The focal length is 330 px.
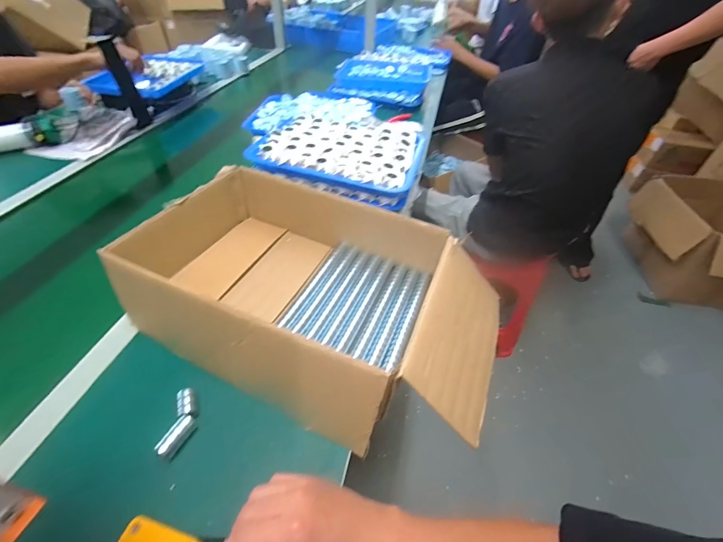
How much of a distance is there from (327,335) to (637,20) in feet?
5.606

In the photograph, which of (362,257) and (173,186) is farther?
(173,186)

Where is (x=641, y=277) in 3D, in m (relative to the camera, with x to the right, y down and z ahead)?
(1.385, 0.031, 1.658)

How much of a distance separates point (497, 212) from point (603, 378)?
3.808 ft

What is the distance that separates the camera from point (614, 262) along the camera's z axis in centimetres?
162.4

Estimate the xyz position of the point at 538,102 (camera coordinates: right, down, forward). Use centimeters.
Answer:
(44.3, -42.2, 83.6)

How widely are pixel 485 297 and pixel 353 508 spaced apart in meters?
0.336

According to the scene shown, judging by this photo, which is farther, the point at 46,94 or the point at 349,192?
the point at 46,94

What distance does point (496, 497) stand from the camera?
105.9 centimetres

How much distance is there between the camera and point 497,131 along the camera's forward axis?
2.949 ft

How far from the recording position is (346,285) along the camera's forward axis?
0.550m

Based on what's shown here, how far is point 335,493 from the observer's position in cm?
29.6

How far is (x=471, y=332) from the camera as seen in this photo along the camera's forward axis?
44.8 cm

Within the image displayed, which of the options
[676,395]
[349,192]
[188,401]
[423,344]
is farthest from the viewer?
[676,395]

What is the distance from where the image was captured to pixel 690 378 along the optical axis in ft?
4.939

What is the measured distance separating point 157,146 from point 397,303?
103.3 cm

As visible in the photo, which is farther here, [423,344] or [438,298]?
[438,298]

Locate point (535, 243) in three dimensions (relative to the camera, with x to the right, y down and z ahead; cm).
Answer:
(55.2, -8.7, 106.5)

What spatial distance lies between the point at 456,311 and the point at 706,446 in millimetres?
1793

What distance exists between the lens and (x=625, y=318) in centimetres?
160.3

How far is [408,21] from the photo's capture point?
1955 mm

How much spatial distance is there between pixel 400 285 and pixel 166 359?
0.379 m

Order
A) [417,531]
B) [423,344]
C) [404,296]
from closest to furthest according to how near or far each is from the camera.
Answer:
[417,531] → [423,344] → [404,296]
